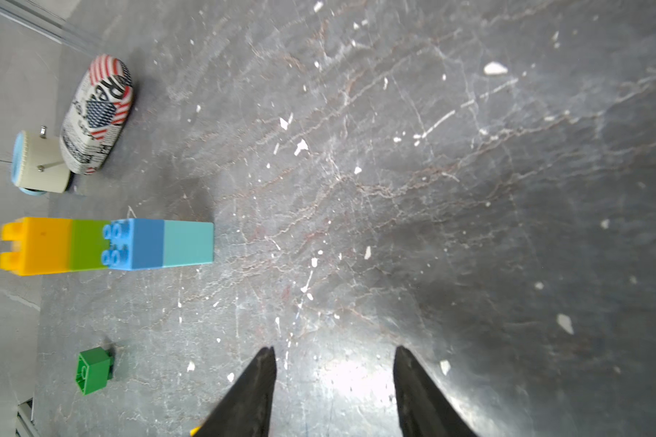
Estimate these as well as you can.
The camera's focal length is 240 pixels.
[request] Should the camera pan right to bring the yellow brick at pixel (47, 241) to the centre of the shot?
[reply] no
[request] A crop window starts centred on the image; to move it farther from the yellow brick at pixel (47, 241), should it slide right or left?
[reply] right
